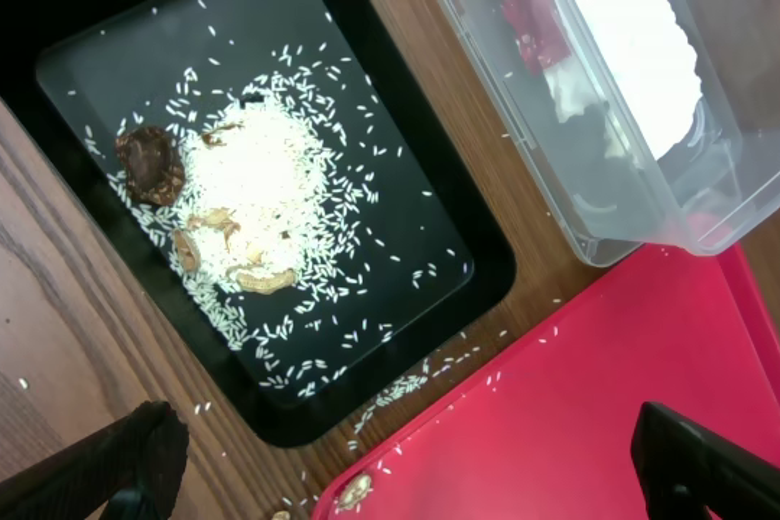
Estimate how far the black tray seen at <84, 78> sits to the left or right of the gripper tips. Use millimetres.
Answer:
left 181 millimetres
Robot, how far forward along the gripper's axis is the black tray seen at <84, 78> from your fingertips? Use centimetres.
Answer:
around 20.6 centimetres
